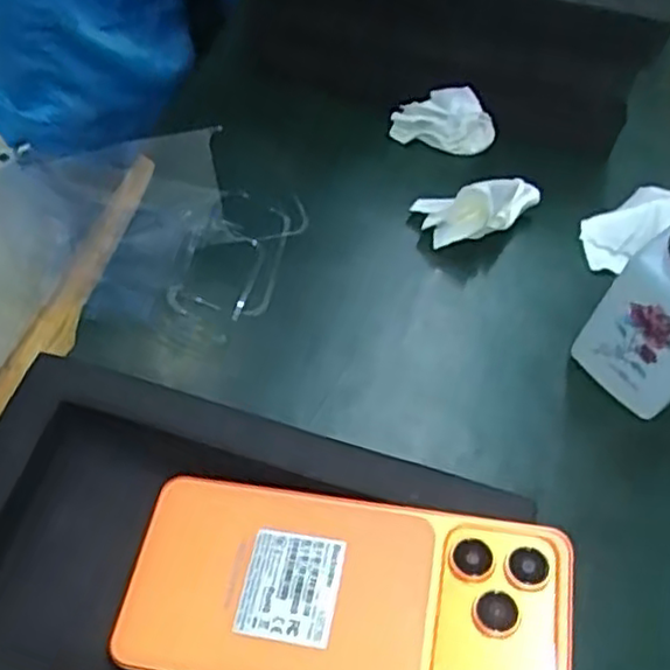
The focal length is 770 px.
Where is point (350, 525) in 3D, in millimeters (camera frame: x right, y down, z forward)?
(6, 75, 300)

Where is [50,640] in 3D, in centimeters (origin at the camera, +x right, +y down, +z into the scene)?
(-10.4, 11.2, 28.2)

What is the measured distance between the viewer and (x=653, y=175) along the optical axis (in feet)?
1.53

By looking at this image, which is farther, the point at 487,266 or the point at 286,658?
the point at 487,266

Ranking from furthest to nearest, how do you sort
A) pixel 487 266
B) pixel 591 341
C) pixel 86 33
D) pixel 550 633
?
pixel 86 33 → pixel 487 266 → pixel 591 341 → pixel 550 633

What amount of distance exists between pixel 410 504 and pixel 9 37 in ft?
1.47

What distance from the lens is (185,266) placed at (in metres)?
0.40

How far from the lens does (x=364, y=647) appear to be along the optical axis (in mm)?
273

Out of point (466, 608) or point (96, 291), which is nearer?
point (466, 608)

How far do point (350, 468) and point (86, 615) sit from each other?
0.375ft

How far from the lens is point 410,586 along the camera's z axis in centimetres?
28.4

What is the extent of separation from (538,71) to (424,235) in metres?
0.10

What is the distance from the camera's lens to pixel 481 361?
387mm

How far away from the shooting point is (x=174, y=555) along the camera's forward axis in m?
0.30

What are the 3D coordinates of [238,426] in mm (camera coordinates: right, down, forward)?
(-40, 38, 320)

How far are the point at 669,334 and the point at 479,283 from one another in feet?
0.40

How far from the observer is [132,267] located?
393 mm

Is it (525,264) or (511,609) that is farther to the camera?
(525,264)

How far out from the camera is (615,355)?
35.9 centimetres

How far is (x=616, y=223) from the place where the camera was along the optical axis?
0.43 meters

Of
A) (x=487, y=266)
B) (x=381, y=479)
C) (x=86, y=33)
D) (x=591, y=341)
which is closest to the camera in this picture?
(x=381, y=479)

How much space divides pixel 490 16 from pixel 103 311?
245mm

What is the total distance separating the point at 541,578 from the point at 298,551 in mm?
91
